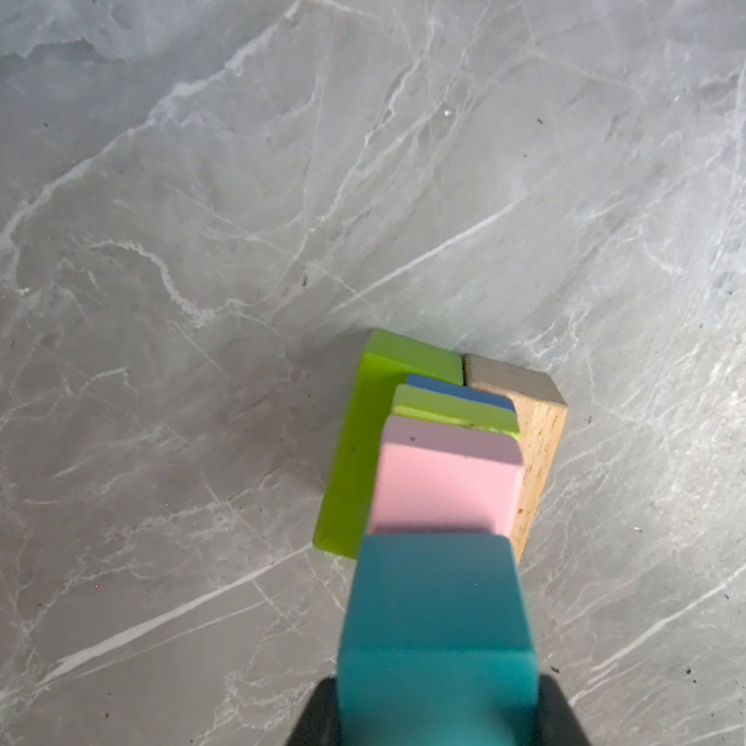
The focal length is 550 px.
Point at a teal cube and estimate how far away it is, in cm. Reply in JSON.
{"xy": [436, 664], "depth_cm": 8.1}
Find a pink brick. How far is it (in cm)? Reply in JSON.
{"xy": [448, 482], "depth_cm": 11.1}
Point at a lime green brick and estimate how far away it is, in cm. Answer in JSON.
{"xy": [420, 404], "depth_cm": 12.7}
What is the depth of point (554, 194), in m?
0.166
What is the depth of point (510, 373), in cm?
17.2
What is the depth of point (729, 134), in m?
0.160
